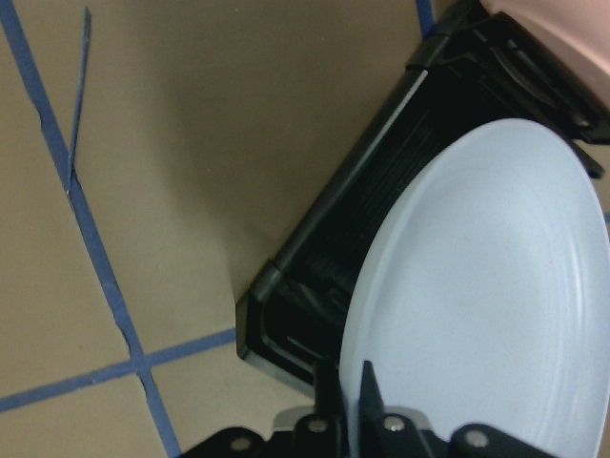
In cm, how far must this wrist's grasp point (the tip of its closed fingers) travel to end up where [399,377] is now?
3.0

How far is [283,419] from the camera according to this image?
12.0cm

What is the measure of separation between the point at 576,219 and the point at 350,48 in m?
0.16

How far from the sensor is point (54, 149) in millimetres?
258

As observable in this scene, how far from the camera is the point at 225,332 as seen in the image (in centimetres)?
29.6

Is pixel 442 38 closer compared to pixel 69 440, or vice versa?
pixel 442 38

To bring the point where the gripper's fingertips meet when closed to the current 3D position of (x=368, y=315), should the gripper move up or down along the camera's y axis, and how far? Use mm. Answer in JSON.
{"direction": "up", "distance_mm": 30}

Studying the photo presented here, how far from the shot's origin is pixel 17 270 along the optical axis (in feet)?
0.87

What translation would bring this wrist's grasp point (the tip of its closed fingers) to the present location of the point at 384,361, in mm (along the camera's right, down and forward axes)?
(18, -7, 12)

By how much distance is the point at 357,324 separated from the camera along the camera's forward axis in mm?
144

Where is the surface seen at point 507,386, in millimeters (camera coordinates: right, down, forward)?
(95, 74, 209)

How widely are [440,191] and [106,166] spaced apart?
0.20m

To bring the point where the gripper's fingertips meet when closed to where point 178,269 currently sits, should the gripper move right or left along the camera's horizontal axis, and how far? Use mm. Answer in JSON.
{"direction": "left", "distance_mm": 95}

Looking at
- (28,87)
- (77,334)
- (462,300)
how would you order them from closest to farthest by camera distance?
(462,300), (28,87), (77,334)

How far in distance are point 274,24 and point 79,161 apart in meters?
0.14

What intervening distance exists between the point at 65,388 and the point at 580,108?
0.35 metres

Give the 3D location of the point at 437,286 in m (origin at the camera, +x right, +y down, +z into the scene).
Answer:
(0.055, 0.024, 0.187)

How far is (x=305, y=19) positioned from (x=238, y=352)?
7.79 inches

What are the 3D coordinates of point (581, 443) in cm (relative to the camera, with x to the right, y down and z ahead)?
(13.1, 10.2, 21.0)

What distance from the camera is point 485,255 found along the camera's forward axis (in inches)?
7.79

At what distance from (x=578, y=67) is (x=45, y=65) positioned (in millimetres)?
293

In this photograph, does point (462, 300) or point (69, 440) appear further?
point (69, 440)

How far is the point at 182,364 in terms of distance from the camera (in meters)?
0.29

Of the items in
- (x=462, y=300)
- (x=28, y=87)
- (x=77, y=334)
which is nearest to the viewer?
(x=462, y=300)

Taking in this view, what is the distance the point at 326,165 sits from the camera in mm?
286

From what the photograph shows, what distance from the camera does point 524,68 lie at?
0.25 metres

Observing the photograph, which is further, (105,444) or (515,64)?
(105,444)
